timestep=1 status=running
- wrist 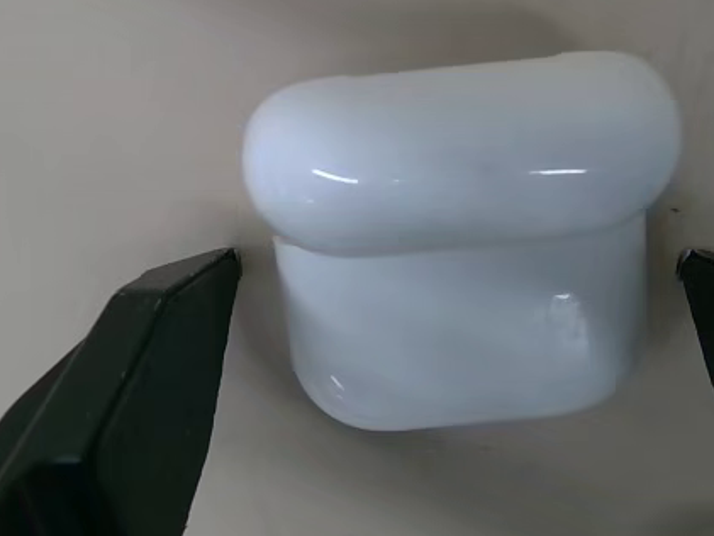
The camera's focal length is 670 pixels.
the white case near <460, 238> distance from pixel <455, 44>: 32 mm
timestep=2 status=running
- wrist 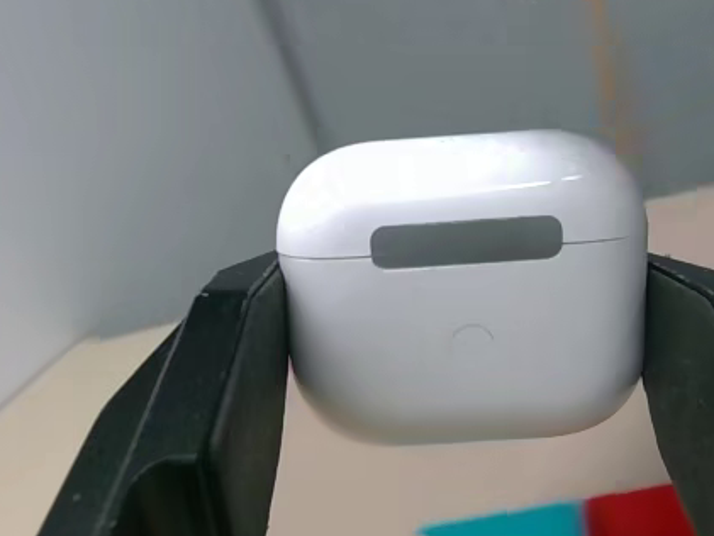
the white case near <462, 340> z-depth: 89 mm
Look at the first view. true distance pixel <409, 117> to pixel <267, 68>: 33 mm
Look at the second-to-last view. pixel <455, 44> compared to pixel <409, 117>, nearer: pixel <409, 117>
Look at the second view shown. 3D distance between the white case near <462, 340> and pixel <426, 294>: 8 mm
